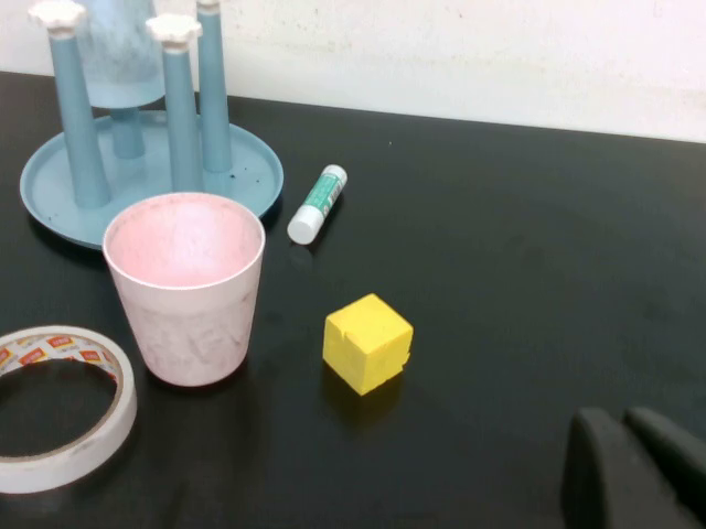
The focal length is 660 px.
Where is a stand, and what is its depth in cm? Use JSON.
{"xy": [44, 193], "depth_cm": 45.2}
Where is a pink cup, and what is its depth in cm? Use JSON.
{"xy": [189, 291], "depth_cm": 30.3}
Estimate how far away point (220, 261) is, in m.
0.364
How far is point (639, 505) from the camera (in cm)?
8.3
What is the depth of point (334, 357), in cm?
36.6
